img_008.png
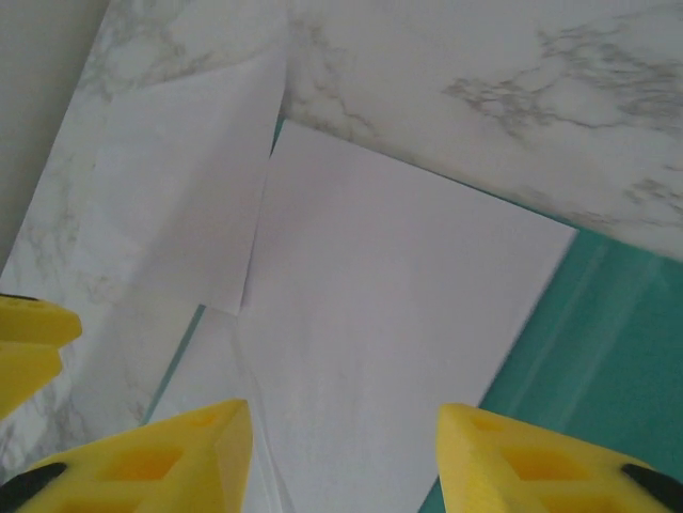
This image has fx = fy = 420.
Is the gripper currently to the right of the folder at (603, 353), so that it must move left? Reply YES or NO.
NO

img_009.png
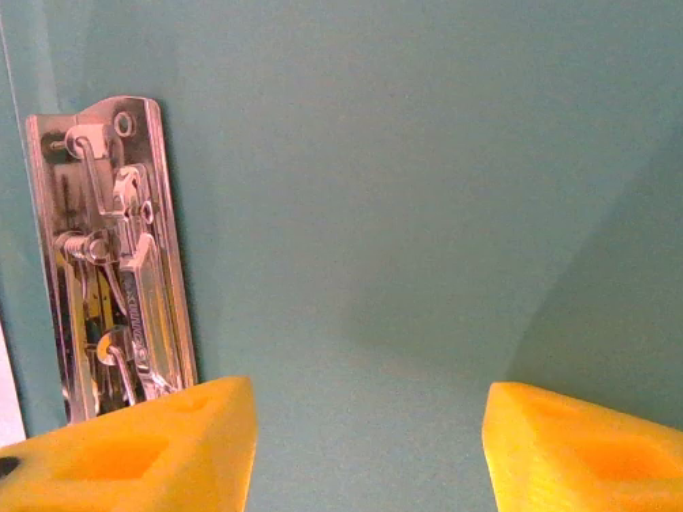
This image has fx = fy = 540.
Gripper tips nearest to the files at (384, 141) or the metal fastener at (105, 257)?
The files

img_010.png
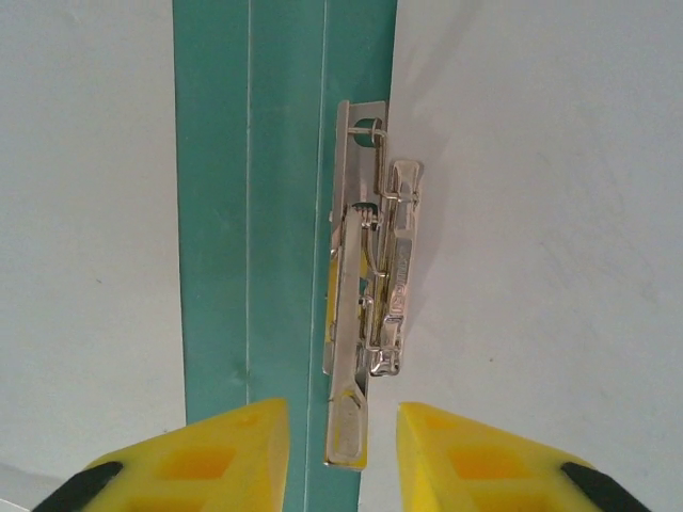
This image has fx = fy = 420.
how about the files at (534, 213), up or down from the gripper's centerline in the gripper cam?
Up

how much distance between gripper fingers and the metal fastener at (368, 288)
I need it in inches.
2 inches

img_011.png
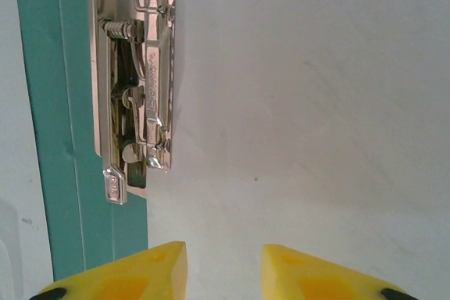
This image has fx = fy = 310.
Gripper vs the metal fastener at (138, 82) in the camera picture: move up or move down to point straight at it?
Up

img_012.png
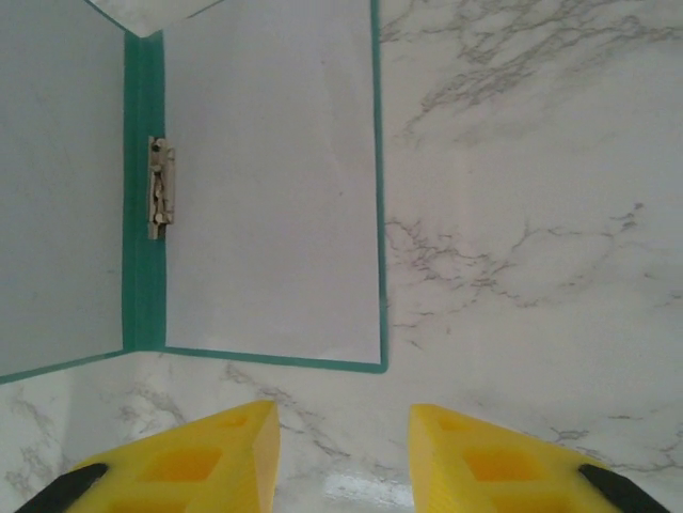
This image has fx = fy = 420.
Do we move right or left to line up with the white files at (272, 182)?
Left

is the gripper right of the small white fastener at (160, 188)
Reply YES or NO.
YES

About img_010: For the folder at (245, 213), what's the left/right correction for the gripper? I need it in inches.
Left by 1 inch

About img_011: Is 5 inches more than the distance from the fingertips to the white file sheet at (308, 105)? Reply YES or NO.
YES

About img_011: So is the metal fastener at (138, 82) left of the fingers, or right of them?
Left

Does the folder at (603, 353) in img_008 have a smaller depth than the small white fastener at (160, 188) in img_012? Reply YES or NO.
YES

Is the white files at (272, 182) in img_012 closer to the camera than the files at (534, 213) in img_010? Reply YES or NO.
NO

